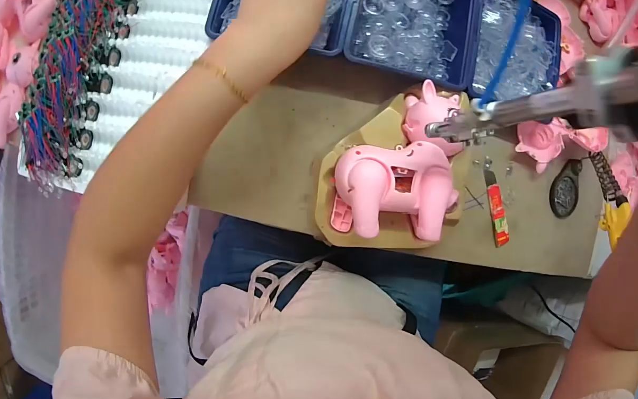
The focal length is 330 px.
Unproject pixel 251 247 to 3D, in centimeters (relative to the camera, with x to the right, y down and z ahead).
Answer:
(-9.4, 6.7, 44.5)

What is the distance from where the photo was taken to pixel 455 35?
0.329 meters

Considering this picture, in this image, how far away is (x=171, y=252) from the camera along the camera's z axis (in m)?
0.911

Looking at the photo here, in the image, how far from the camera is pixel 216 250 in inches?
18.74

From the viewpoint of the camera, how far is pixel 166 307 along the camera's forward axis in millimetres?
905

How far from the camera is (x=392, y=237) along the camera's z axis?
34.1cm

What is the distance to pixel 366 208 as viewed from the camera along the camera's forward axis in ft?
0.915

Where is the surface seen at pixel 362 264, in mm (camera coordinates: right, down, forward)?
(64, 97, 477)

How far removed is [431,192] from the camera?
0.288 metres

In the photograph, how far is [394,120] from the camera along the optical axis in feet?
1.041

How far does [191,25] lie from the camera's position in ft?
1.010
